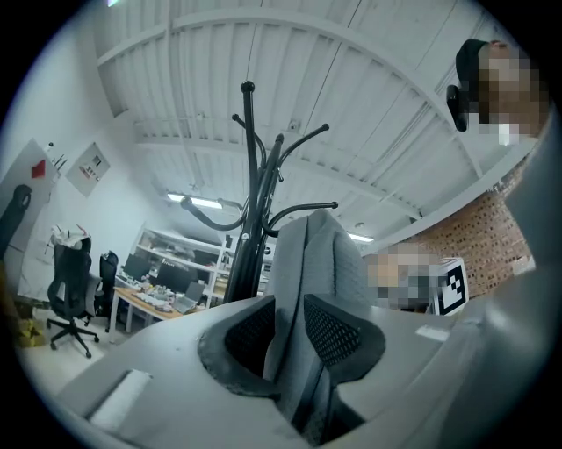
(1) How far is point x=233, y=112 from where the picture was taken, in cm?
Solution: 120.2 cm.
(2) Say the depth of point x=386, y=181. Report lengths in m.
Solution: 1.723 m.
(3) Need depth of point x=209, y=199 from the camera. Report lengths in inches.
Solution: 80.6 in.
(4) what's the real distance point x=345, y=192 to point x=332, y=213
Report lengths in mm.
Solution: 652 mm.
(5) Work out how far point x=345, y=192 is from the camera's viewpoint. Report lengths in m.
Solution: 2.090 m.
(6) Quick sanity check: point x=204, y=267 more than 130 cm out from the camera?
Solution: Yes.
